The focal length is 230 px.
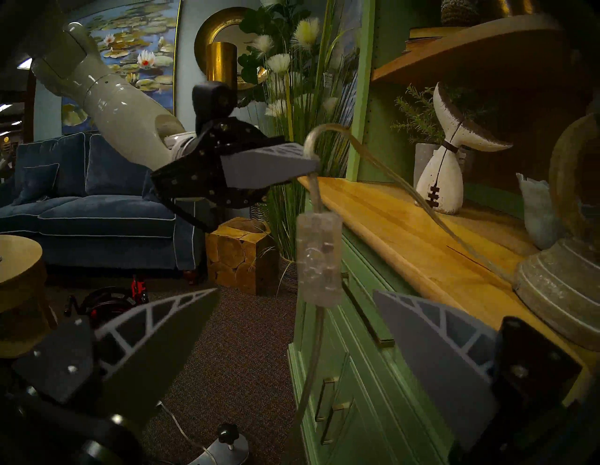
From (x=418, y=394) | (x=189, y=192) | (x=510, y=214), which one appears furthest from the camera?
(x=510, y=214)

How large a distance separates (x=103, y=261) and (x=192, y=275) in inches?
21.67

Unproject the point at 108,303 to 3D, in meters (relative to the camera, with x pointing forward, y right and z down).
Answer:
(0.802, -0.749, 0.290)

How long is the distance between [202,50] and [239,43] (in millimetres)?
320

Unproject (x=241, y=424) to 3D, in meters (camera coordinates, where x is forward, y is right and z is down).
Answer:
(0.696, -0.190, 0.672)

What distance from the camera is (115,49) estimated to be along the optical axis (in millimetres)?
1577

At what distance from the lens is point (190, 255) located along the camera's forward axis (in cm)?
131.4

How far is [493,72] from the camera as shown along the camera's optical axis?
350mm

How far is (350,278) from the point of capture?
390 millimetres

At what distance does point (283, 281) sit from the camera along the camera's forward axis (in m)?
1.435

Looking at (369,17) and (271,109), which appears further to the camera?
(271,109)

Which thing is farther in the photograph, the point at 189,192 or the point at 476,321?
the point at 189,192

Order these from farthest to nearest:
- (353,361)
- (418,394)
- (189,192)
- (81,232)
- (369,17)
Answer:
(81,232), (369,17), (353,361), (418,394), (189,192)

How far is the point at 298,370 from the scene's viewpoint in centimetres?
83.8

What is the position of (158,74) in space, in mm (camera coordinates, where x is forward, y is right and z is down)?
(1763, -1220, -1393)

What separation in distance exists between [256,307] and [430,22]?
4.797 feet

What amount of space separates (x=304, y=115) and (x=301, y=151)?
0.980 m

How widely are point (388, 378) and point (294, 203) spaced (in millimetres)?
1041

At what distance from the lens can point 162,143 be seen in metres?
0.293

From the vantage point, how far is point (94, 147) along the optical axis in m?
1.549

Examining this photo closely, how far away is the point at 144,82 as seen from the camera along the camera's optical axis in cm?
176.2

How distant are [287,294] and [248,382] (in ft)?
2.021

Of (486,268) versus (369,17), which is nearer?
(486,268)
